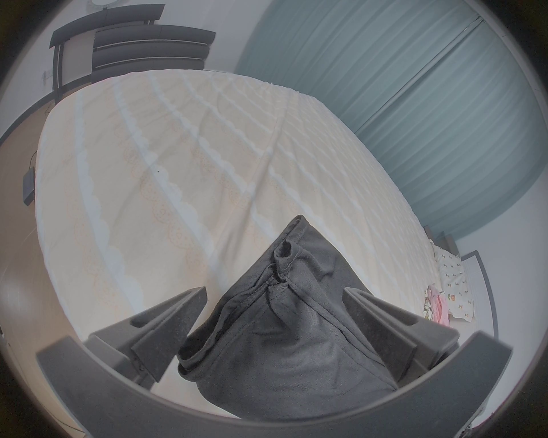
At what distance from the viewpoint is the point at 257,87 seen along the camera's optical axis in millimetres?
403

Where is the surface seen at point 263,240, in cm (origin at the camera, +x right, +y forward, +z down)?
(-1.0, 16.0, 2.3)

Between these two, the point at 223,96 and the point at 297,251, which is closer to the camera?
the point at 297,251

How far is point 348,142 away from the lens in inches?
25.71

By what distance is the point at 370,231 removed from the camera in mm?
309

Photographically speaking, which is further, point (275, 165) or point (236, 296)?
point (275, 165)

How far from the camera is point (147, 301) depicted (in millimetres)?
79

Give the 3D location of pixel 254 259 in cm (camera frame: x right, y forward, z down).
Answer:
(-1.8, 14.3, 4.0)

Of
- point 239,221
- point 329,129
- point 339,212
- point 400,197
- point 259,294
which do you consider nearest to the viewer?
point 259,294

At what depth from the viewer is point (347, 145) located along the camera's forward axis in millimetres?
596

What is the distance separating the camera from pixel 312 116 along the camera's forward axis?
540mm

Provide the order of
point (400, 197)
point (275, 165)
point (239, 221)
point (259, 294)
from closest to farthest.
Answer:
point (259, 294), point (239, 221), point (275, 165), point (400, 197)

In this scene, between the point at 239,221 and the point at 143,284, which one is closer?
the point at 143,284

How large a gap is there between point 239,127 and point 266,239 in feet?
0.712

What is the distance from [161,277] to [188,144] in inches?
6.52

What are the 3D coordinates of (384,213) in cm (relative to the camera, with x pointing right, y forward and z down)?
(37.1, 42.4, -1.9)

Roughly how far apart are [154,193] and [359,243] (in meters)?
0.322

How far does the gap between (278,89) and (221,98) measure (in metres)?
0.388

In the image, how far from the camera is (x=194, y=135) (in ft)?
0.595

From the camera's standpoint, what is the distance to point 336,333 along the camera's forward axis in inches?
5.19

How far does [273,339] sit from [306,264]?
0.082m

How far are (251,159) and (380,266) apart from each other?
0.327 m

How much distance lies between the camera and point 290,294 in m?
0.136
